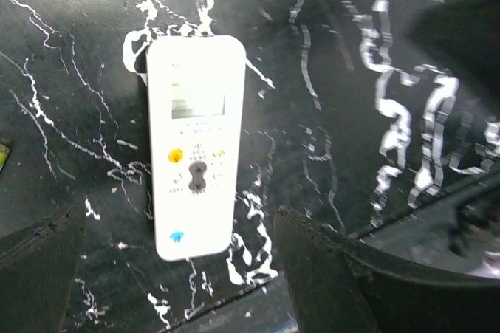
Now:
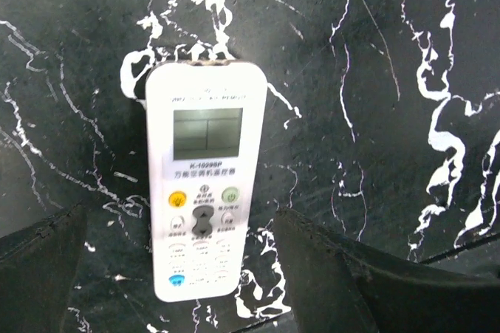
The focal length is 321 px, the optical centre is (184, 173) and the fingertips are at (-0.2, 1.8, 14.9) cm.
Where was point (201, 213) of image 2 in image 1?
[196, 168]
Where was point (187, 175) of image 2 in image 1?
[183, 133]
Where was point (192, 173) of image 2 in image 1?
[187, 132]
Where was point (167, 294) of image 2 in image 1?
[168, 254]
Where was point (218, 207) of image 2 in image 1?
[210, 163]
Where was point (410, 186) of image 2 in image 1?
[368, 149]
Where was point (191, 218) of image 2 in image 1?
[188, 174]
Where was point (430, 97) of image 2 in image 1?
[376, 69]
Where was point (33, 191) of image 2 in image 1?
[45, 160]
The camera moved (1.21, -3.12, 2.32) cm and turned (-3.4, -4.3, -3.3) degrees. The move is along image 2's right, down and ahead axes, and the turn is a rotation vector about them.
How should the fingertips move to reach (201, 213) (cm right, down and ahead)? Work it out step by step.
Same point in image 1: (196, 168)
Lens distortion: small
Corrected for the turn = (196, 168) rotated by (3.4, 4.3, 3.3) degrees = (221, 150)
Parallax in y = 150 - 213 = -63 px
Pixels from centre = 150 - 173 = -23 px
Depth = (focal length × move down - pixels from centre × move ahead) / parallax = (321 × (-3.12) - (-23) × 2.32) / (-63) = (-1001.52 - (-53.36)) / (-63) = -948.16 / (-63) = 15.1 cm
Right of the camera = (x - centre x) × depth / focal length = (201 - 184) × 15.1 / 321 = 0.8 cm
Down from the camera = (y - centre y) × depth / focal length = (213 - 173) × 15.1 / 321 = 1.9 cm
Offset = (right, down, depth) - fingertips = (0.8, 1.9, 15.1) - (-0.2, 1.8, 14.9) = (1.0, 0.1, 0.2) cm
Is that point where the fingertips would close? yes
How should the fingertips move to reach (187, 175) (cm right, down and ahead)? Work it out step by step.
Same point in image 1: (183, 133)
Lens distortion: small
Corrected for the turn = (183, 133) rotated by (3.4, 4.3, 3.3) degrees = (210, 114)
Parallax in y = 114 - 175 = -61 px
Pixels from centre = 114 - 173 = -59 px
Depth = (focal length × move down - pixels from centre × move ahead) / parallax = (321 × (-3.12) - (-59) × 2.32) / (-61) = (-1001.52 - (-136.88)) / (-61) = -864.64 / (-61) = 14.2 cm
Right of the camera = (x - centre x) × depth / focal length = (187 - 184) × 14.2 / 321 = 0.1 cm
Down from the camera = (y - centre y) × depth / focal length = (175 - 173) × 14.2 / 321 = 0.1 cm
Offset = (right, down, depth) - fingertips = (0.1, 0.1, 14.2) - (-0.2, 1.8, 14.9) = (0.3, -1.7, -0.7) cm
Is that point where the fingertips would close? maybe
